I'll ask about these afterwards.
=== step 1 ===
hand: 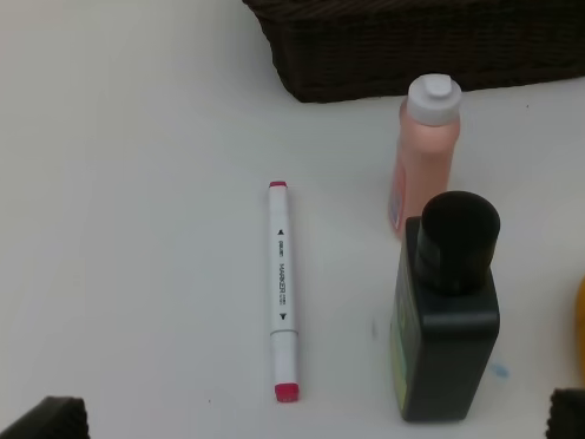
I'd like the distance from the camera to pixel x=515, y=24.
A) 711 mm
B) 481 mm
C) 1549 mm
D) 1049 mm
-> B
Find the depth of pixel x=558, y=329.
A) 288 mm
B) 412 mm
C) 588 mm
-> B
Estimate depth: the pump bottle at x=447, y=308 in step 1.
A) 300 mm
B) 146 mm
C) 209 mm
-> A
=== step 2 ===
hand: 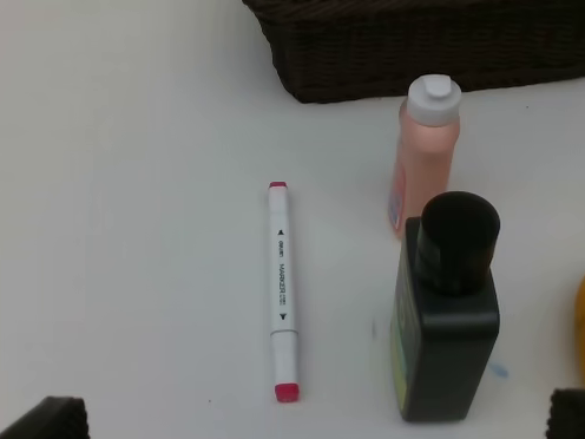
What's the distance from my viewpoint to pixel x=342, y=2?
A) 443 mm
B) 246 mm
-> A
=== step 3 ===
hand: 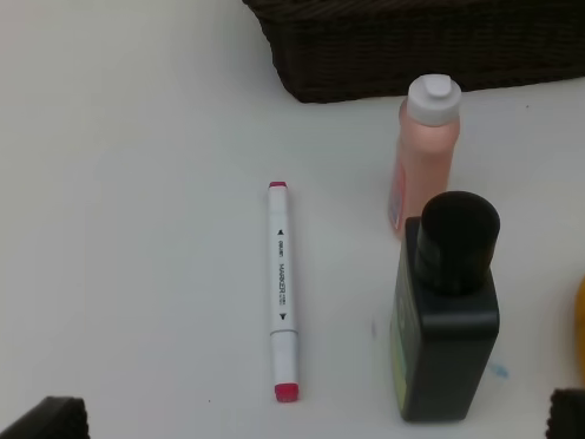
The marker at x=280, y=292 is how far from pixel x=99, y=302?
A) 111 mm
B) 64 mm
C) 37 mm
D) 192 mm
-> A
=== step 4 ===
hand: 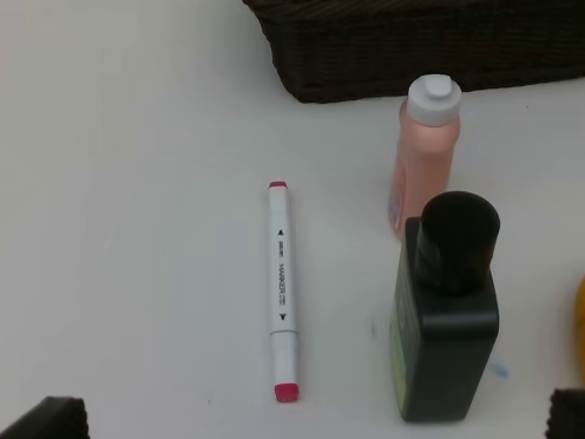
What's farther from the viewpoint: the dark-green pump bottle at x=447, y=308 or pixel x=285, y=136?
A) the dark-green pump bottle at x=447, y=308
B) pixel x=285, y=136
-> B
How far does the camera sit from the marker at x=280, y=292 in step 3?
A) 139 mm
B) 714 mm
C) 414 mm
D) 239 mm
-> C
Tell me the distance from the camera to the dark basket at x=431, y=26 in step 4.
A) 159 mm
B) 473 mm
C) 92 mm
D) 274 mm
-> B
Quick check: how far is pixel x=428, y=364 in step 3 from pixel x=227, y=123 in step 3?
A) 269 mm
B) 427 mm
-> A
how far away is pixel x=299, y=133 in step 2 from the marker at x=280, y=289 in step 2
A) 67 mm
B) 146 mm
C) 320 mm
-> B
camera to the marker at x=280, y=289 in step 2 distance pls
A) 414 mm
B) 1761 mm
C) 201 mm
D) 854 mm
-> A
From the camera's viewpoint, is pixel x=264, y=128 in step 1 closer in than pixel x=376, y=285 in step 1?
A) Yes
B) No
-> B
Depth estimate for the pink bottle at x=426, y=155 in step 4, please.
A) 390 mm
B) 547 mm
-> A
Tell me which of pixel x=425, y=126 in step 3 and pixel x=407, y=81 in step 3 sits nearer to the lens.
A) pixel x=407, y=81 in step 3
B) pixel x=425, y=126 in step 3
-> B
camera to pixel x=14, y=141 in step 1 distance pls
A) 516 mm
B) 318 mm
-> A
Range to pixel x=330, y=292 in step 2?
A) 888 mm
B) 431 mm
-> B
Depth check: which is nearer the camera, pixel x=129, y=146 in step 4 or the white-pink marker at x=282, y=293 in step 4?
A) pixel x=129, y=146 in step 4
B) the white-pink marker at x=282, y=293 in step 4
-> B
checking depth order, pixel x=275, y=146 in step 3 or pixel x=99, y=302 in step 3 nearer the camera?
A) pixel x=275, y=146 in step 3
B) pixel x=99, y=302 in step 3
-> B
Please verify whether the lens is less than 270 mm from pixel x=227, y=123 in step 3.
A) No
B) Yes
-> A
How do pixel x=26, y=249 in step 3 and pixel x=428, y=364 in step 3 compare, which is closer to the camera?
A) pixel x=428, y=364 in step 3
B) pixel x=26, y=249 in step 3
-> A
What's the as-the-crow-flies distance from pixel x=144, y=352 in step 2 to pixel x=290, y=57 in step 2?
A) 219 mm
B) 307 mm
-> A
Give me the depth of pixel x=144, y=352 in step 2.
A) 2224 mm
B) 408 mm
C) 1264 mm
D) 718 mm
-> B
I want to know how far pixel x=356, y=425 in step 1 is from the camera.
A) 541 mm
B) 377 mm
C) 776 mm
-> B
